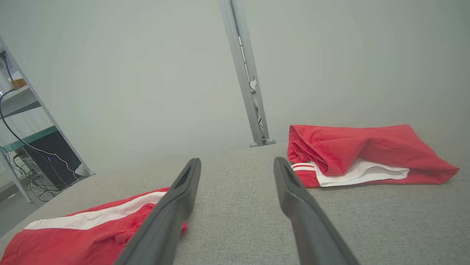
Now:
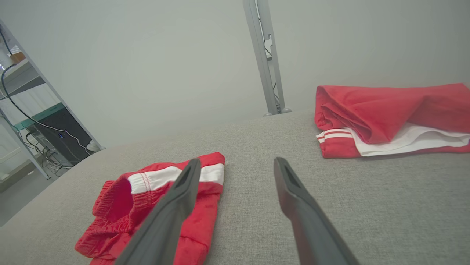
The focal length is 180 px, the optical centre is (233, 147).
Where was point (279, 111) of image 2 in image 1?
[264, 141]
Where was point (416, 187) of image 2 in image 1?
[362, 213]
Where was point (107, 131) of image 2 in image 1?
[98, 157]
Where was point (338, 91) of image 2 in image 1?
[306, 130]
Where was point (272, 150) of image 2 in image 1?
[250, 180]
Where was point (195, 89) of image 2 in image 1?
[187, 120]
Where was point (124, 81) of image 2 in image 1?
[120, 110]
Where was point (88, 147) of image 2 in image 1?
[76, 171]
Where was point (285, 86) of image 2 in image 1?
[268, 119]
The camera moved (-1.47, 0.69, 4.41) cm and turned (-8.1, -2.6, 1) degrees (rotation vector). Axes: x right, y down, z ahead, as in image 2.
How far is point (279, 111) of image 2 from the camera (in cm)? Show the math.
Same point in image 1: (264, 141)
Lens distortion: small
With the camera's turn undone = (264, 141) rotated by (8.1, 2.6, -1) degrees = (273, 114)
Disparity in x = 273 − 279 = -6 px, too small to triangulate
Depth ≈ 70.5 cm
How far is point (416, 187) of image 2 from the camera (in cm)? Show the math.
Same point in image 1: (362, 213)
Lens distortion: too large to triangulate
Depth ≈ 17.0 cm
